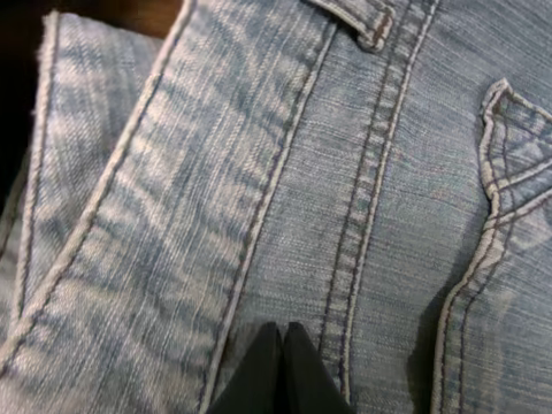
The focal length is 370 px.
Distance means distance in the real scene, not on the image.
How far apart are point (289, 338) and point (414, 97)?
0.101 meters

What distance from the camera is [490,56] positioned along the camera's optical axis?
153mm

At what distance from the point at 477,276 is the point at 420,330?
3.1 cm

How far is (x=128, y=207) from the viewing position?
10.1 centimetres

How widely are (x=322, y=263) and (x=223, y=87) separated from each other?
6.3 cm

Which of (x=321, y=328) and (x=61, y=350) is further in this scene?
(x=321, y=328)

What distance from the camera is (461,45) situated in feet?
0.486

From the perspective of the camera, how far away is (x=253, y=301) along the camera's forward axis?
4.33 inches

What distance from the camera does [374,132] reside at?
12.9 centimetres

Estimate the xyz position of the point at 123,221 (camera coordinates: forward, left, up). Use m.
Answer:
(0.100, 0.041, -0.004)

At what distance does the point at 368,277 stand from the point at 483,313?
0.048 meters

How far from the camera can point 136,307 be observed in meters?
0.099

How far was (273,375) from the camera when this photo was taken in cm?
6.8

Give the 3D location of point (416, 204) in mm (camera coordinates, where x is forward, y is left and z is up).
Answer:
(129, -49, 1)

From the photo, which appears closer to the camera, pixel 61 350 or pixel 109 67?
pixel 61 350

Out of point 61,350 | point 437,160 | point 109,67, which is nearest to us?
point 61,350

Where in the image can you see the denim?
(412, 173)

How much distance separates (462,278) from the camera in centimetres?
13.1
